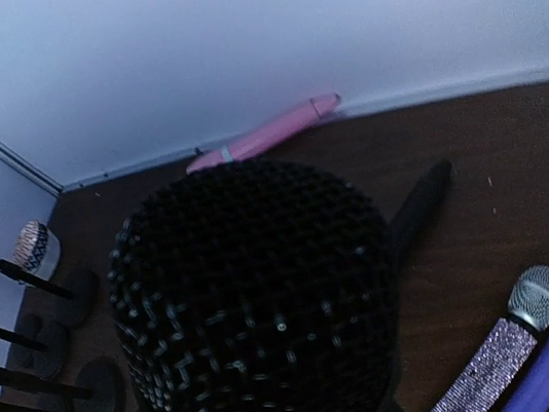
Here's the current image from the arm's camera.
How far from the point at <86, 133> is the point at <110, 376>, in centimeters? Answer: 45.1
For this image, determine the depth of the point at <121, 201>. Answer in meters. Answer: 0.616
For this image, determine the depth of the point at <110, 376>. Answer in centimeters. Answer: 40.7
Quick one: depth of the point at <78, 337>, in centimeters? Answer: 49.4
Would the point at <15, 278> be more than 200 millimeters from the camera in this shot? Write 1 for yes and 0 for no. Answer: 1
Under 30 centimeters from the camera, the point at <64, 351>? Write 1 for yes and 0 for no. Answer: 0
